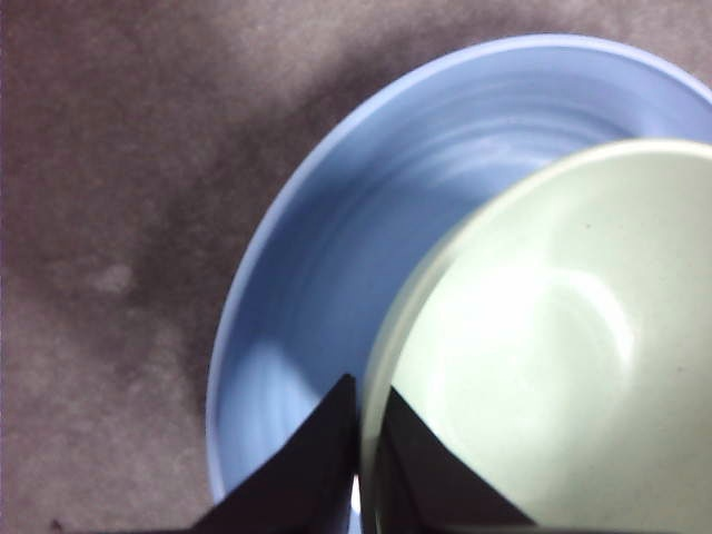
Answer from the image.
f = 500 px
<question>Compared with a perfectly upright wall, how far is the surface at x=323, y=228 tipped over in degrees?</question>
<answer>64</answer>
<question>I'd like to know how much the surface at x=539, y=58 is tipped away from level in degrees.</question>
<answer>58</answer>
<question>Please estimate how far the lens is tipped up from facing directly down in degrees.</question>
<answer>15</answer>
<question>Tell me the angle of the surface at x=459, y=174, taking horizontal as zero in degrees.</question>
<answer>7</answer>
